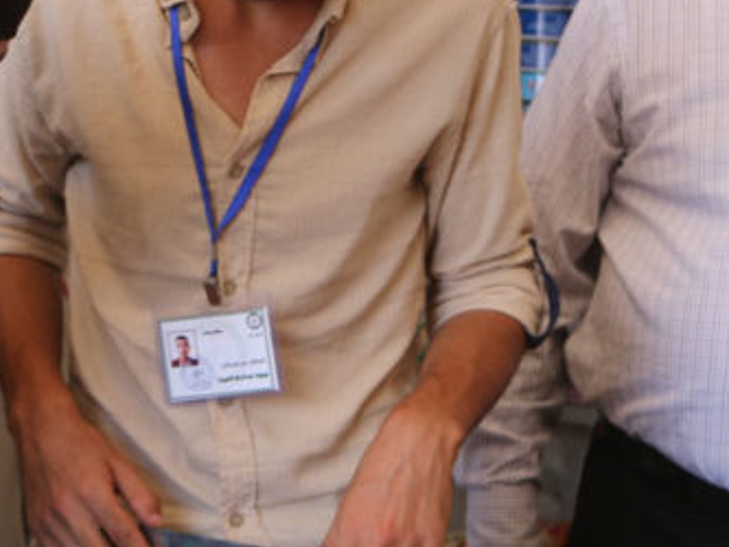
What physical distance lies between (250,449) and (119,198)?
305 mm

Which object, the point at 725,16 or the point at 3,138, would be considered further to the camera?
the point at 725,16

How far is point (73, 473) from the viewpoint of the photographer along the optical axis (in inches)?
87.0

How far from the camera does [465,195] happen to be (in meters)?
2.40

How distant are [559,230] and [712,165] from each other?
0.25 m

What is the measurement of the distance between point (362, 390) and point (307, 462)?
97mm

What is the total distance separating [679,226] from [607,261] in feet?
0.43

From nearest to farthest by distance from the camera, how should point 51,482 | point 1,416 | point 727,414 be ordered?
point 51,482 < point 727,414 < point 1,416

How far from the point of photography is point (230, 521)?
2315 millimetres

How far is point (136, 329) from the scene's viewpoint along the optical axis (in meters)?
2.33

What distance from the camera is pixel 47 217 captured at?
7.97 feet

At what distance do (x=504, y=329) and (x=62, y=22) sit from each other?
58cm

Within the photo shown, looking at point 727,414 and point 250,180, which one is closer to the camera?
point 250,180

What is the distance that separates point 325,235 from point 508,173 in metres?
0.23

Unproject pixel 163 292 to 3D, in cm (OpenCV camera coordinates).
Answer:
(-22, 2, 233)

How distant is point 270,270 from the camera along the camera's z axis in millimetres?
2318

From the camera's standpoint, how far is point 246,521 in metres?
2.31

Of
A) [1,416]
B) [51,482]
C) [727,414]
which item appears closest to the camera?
[51,482]

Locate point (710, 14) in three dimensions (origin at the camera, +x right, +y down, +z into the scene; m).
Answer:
(0.48, -0.36, 3.00)

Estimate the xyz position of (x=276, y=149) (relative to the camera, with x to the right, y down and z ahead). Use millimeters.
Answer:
(-93, -132, 2300)

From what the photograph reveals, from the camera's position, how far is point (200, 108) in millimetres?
2307

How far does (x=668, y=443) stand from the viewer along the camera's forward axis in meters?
2.95
